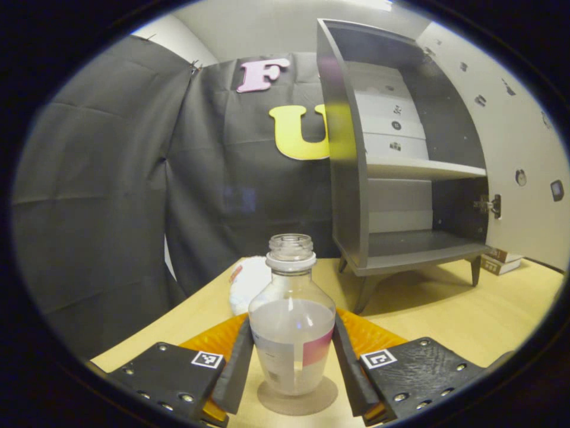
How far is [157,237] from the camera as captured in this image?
66.4cm

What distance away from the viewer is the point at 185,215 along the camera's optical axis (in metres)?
0.754

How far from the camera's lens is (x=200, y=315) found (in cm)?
33.6

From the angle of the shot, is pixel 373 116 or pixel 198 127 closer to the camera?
pixel 373 116

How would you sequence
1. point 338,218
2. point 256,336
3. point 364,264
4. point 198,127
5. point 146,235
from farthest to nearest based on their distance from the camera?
1. point 198,127
2. point 146,235
3. point 338,218
4. point 364,264
5. point 256,336

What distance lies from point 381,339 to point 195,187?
0.845m

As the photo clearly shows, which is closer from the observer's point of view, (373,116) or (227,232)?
(373,116)

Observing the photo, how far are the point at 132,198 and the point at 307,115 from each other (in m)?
0.830

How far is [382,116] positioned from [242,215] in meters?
0.699

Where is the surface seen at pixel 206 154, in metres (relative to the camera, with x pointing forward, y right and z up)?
(0.751, -0.349, 0.297)

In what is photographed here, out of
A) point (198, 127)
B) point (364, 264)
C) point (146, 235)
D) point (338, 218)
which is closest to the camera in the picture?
point (364, 264)

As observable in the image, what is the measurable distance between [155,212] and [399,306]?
0.906 metres

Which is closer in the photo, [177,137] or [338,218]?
[338,218]

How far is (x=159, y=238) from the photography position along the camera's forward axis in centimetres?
67.2

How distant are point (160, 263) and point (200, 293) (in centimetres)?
36.9

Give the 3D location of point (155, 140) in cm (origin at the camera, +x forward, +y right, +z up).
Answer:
(65.7, -59.3, 38.3)

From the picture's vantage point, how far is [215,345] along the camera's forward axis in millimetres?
77

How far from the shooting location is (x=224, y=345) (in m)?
0.079

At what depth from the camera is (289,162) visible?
0.726 meters

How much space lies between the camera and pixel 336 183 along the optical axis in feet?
1.632

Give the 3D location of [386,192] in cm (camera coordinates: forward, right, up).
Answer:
(52.9, 31.7, 7.7)

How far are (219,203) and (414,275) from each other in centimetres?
77.9

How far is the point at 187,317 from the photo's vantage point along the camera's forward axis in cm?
32.0
